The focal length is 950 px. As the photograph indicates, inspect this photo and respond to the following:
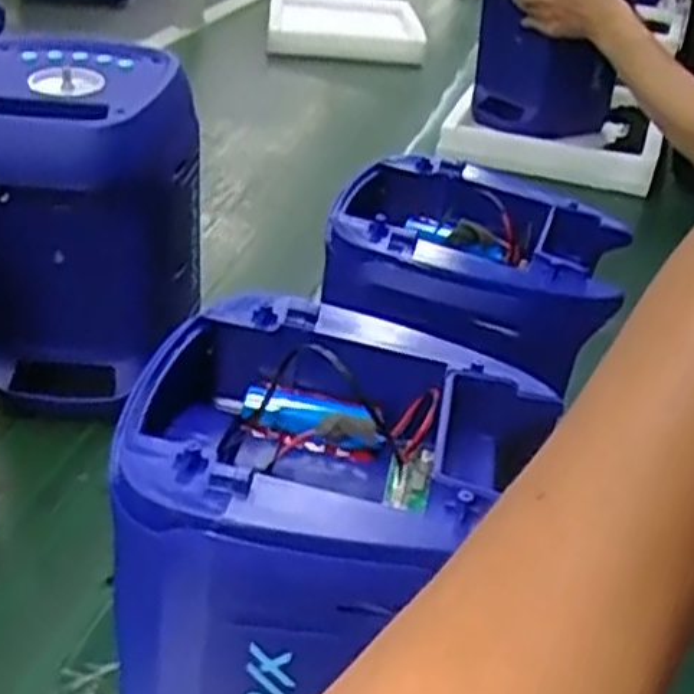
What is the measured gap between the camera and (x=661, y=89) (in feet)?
4.02

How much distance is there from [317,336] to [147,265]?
312 millimetres

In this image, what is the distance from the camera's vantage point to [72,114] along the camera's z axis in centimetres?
65.5

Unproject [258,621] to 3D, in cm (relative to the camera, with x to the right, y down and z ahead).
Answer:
(-3.1, 9.7, 33.4)

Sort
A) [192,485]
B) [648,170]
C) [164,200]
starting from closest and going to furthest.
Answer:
[192,485] < [164,200] < [648,170]

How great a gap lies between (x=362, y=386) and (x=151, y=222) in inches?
12.30

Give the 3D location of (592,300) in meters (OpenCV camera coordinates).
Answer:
(0.136, -0.026, 0.523)

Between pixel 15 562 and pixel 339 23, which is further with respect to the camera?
pixel 339 23

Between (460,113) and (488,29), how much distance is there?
0.410 ft

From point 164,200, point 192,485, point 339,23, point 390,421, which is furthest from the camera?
point 339,23

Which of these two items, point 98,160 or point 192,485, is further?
point 98,160

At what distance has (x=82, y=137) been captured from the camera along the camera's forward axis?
64.8cm

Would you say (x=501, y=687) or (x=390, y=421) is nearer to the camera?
(x=501, y=687)

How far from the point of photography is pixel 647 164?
1314 mm

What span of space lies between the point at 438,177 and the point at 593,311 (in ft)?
0.53

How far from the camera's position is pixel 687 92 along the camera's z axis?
1.19 m

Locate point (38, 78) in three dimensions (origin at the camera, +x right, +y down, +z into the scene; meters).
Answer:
(-0.227, -0.197, 0.704)

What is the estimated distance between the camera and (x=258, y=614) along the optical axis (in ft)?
1.09

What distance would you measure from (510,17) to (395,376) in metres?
1.03

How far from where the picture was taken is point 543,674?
0.14 metres

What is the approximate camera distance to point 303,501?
0.34 m

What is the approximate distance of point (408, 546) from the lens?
0.33 metres

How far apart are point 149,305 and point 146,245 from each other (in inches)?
1.98
